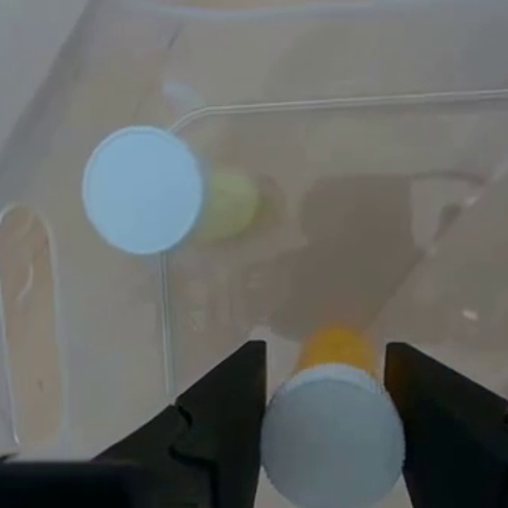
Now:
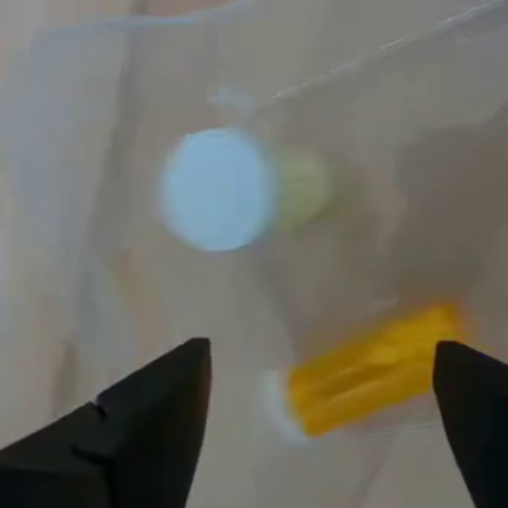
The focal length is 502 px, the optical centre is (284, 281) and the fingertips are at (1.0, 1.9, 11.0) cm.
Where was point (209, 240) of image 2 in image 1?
[127, 241]
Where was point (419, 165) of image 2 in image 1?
[332, 210]
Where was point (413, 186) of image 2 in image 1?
[318, 224]
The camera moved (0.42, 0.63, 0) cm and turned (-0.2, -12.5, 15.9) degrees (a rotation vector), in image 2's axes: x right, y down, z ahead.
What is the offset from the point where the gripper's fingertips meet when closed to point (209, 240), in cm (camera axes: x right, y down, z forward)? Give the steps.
Same point in image 1: (127, 241)
Lens distortion: small
With the camera's turn undone = (127, 241) rotated by (0.2, 12.5, -15.9) degrees = (235, 269)
Shift in y = 269 - 240 = 29 px
Pixels from centre = 269 - 281 = -12 px
Depth = (focal length × move down - pixels from centre × move ahead) / shift = (502 × 0.63 - (-12) × 0) / 29 = (316.26 - 0) / 29 = 316.26 / 29 = 10.9 cm
Right of the camera = (x - centre x) × depth / focal length = (209 - 284) × 10.9 / 502 = -1.6 cm
Down from the camera = (y - centre y) × depth / focal length = (240 - 281) × 10.9 / 502 = -0.9 cm
From the fingertips = (right, down, depth) - fingertips = (-1.6, -0.9, 10.9) - (1.0, 1.9, 11.0) = (-2.6, -2.8, -0.1) cm
Would the fingertips close on that exact spot? no
